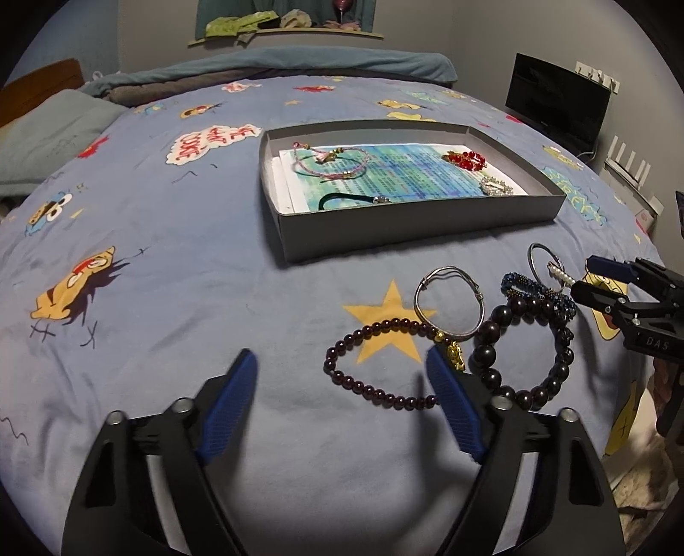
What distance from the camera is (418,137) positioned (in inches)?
12.21

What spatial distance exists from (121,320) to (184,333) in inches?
2.05

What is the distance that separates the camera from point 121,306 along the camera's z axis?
0.127m

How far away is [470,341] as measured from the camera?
14.0cm

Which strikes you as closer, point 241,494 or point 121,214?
point 241,494

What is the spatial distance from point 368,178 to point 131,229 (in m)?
0.238

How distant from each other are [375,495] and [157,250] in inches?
8.55

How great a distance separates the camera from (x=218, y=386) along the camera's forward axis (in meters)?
0.082

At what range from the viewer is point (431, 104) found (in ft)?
1.862

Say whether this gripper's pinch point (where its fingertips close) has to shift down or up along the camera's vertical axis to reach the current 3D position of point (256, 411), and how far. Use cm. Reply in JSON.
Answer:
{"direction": "down", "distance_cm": 2.5}

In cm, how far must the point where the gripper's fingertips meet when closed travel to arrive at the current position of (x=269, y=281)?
6.1

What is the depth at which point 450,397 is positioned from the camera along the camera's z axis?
84 millimetres

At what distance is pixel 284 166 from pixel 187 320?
19.3cm

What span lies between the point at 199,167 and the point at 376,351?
11.25 inches

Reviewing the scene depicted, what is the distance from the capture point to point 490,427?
60 mm

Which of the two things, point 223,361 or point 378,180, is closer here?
point 223,361

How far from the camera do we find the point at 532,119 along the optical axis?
107.7 centimetres

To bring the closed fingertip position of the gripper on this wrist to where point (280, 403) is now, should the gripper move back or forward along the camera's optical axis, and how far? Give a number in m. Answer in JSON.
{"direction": "back", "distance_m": 0.019}

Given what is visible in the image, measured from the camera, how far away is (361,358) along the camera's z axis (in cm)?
13.0

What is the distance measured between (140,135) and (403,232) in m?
0.600

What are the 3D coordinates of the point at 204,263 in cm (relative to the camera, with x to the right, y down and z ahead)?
(-9.3, -1.3, 16.2)

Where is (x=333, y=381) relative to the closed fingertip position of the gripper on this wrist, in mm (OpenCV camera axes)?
(-4, 13, -10)

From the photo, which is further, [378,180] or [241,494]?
[378,180]

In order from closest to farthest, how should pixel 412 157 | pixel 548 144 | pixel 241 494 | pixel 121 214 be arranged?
1. pixel 241 494
2. pixel 121 214
3. pixel 412 157
4. pixel 548 144

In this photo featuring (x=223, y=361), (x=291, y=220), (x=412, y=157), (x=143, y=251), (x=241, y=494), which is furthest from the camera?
(x=412, y=157)

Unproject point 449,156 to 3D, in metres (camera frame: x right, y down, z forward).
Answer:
(0.136, -0.159, 0.285)

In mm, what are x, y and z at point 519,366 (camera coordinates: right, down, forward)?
(111, 53, 132)
